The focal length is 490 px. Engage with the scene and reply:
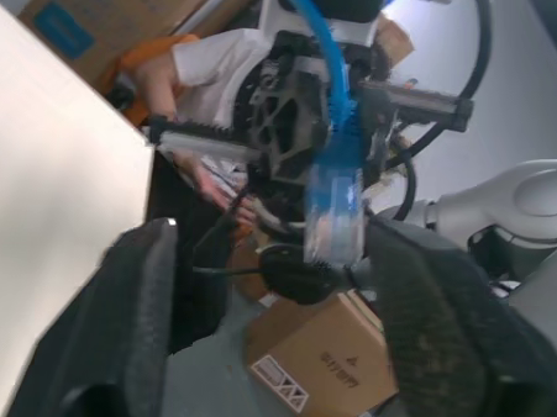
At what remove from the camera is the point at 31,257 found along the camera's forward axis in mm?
345

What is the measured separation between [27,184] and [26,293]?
120 mm

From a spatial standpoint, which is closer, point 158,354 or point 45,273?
point 158,354

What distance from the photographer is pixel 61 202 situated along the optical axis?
423mm

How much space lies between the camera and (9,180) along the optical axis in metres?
0.381

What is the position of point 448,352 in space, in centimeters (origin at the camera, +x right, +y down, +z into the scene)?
(2.4, 2.1, 7.3)

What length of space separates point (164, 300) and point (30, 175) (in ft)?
1.255

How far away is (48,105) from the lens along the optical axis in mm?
520

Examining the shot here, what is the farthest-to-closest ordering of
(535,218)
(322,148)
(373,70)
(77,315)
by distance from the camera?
(535,218)
(373,70)
(322,148)
(77,315)

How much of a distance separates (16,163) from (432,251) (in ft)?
1.350

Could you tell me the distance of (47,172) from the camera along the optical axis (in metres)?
0.435

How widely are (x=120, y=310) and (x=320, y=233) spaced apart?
0.054 m

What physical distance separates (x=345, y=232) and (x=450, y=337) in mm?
41

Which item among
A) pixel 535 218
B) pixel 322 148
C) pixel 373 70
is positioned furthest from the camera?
pixel 535 218

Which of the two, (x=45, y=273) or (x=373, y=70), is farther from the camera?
(x=45, y=273)

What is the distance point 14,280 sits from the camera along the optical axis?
1.033 ft

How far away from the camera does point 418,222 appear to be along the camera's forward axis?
36.2 cm

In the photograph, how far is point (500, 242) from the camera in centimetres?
34.5

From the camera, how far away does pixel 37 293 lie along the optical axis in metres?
0.328

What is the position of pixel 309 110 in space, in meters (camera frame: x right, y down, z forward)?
(0.008, -0.025, 0.122)

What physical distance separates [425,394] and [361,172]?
0.183 ft

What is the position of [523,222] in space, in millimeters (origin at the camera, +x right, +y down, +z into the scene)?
(161, 9, 336)

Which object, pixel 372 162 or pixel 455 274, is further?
pixel 372 162
